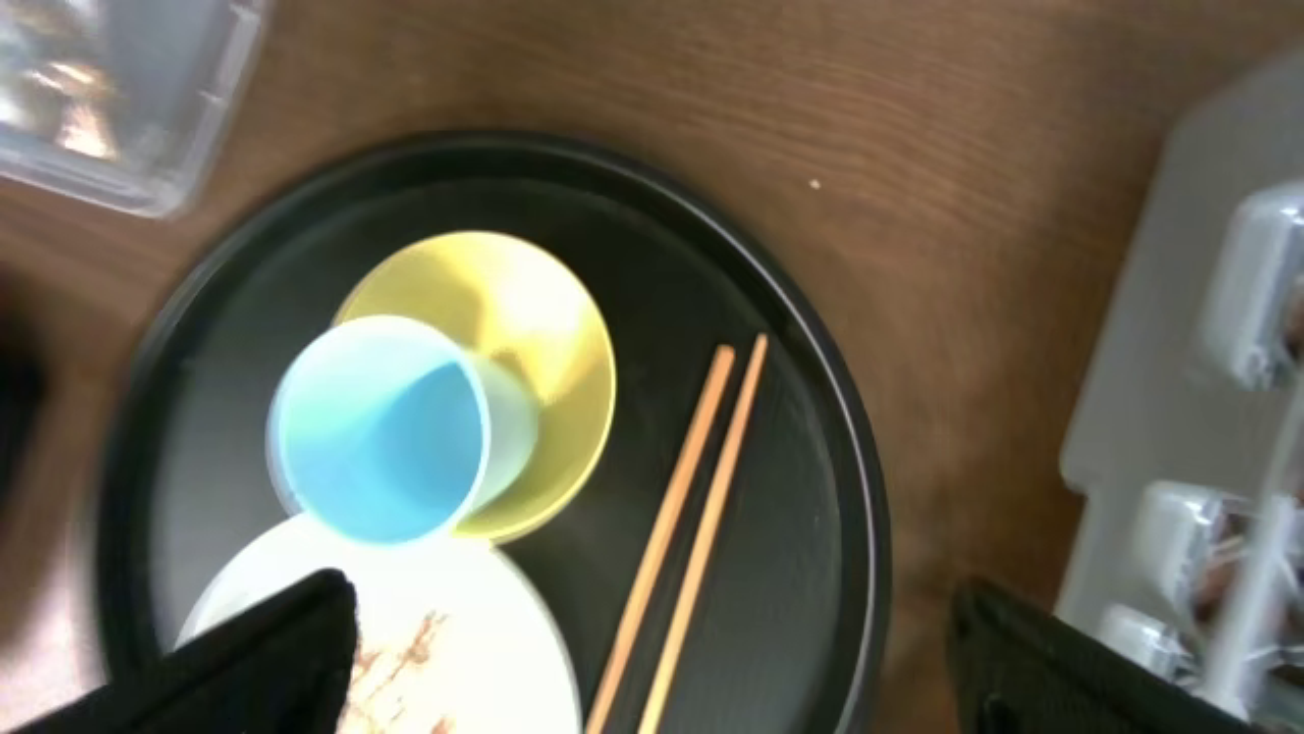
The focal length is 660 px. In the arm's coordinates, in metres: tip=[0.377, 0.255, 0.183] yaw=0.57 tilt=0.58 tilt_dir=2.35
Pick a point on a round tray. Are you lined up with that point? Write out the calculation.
Round tray: at (689, 288)
Spot straight below the gripper: (710, 505)
Offset right in the image ≈ -0.008 m
Offset up in the image ≈ 0.094 m
Image right, in the arm's axes = (cos(yaw), sin(yaw)) = (cos(0.57), sin(0.57)) = (0.842, 0.540)
Image up, in the arm's axes = (-sin(yaw), cos(yaw)) = (-0.540, 0.842)
Move = offset right × image right + offset up × image up = -0.008 × (0.842, 0.540) + 0.094 × (-0.540, 0.842) = (-0.057, 0.075) m
Target = tip + move = (0.377, 0.255) + (-0.057, 0.075) = (0.320, 0.330) m
Distance to move = √((-0.057)² + 0.075²) = 0.094 m
Lined up (within 0.02 m)? 0.094 ≥ 0.02, so no
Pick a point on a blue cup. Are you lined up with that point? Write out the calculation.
Blue cup: at (404, 418)
Spot straight below the gripper: (710, 505)
Offset right in the image ≈ -0.128 m
Offset up in the image ≈ 0.036 m
Image right, in the arm's axes = (cos(yaw), sin(yaw)) = (cos(0.57), sin(0.57)) = (0.842, 0.540)
Image up, in the arm's axes = (-sin(yaw), cos(yaw)) = (-0.540, 0.842)
Move = offset right × image right + offset up × image up = -0.128 × (0.842, 0.540) + 0.036 × (-0.540, 0.842) = (-0.127, -0.039) m
Target = tip + move = (0.377, 0.255) + (-0.127, -0.039) = (0.250, 0.216) m
Distance to move = √((-0.127)² + (-0.039)²) = 0.133 m
Lined up (within 0.02 m)? 0.133 ≥ 0.02, so no
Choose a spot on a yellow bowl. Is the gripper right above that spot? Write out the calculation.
Yellow bowl: at (477, 284)
Spot straight below the gripper: (710, 505)
Offset right in the image ≈ -0.092 m
Offset up in the image ≈ 0.090 m
Image right, in the arm's axes = (cos(yaw), sin(yaw)) = (cos(0.57), sin(0.57)) = (0.842, 0.540)
Image up, in the arm's axes = (-sin(yaw), cos(yaw)) = (-0.540, 0.842)
Move = offset right × image right + offset up × image up = -0.092 × (0.842, 0.540) + 0.090 × (-0.540, 0.842) = (-0.126, 0.026) m
Target = tip + move = (0.377, 0.255) + (-0.126, 0.026) = (0.251, 0.281) m
Distance to move = √((-0.126)² + 0.026²) = 0.129 m
Lined up (within 0.02 m)? 0.129 ≥ 0.02, so no
